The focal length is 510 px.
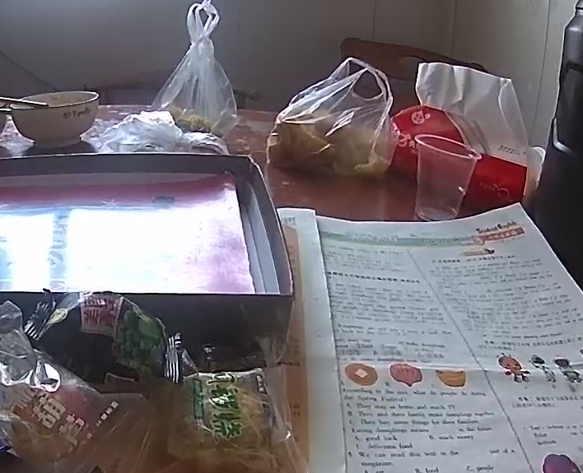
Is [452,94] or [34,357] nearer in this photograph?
[34,357]

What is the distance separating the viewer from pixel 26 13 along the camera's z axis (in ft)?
4.036

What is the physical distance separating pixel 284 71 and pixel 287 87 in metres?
0.050

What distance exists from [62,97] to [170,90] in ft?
0.489

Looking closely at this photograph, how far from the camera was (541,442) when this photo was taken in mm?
240

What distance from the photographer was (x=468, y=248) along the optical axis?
1.386ft

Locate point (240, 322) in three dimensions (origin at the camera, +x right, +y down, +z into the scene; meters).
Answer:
(-0.025, 0.043, 0.248)

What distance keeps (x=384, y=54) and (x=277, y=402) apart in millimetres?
1238

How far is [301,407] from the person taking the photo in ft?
0.769

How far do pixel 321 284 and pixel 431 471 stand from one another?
0.507ft

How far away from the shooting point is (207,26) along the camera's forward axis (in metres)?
0.590

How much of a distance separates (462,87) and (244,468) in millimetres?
515

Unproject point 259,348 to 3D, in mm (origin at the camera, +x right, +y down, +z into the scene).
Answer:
(-14, 52, 233)

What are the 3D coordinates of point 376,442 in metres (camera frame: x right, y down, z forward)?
(0.044, 0.093, 0.223)

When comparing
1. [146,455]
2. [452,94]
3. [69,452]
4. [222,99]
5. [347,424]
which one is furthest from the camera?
[222,99]

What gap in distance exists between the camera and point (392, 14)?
1.417m

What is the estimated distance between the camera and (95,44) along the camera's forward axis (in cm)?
131.4

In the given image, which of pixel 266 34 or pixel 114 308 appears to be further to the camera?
pixel 266 34

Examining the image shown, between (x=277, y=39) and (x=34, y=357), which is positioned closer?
(x=34, y=357)

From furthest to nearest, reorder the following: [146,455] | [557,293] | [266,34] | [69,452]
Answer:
[266,34]
[557,293]
[146,455]
[69,452]

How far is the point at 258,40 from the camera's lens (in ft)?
4.569

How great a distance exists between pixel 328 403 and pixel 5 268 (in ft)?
0.720

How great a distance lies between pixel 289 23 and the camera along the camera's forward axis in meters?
1.384
